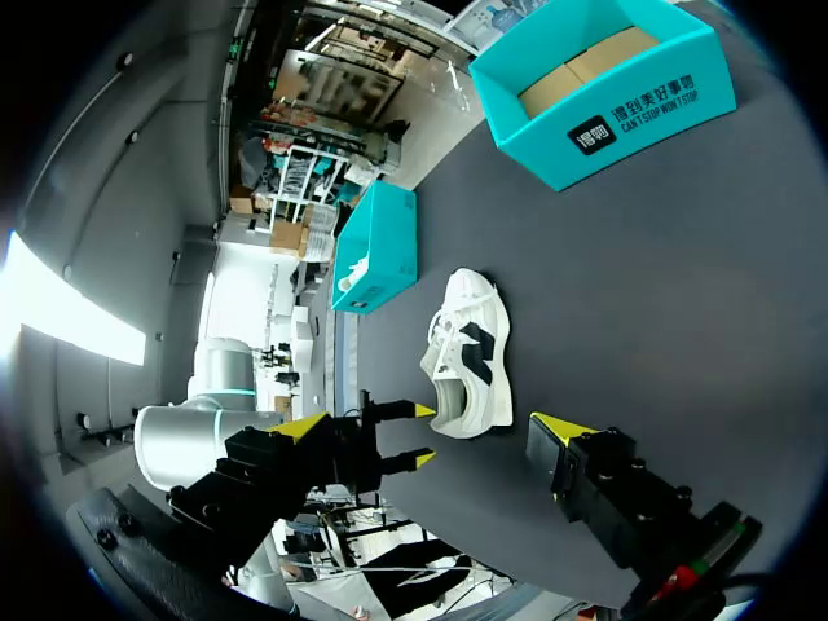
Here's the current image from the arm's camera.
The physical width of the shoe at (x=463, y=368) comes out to 13.0 centimeters.
